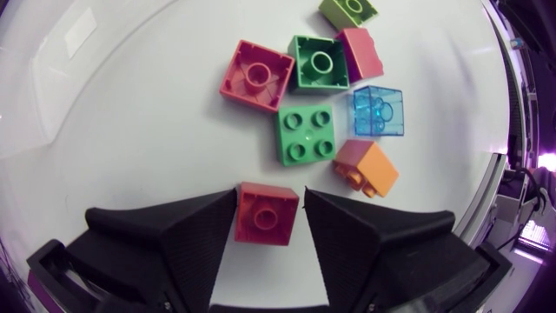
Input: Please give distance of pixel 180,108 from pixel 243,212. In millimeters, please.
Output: approximately 75 mm
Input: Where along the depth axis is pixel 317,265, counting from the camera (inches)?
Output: approximately 5.2 in
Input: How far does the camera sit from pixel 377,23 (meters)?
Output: approximately 0.131 m
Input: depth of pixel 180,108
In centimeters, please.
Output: approximately 11.4 cm
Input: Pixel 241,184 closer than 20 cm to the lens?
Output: yes
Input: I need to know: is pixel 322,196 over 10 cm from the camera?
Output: no
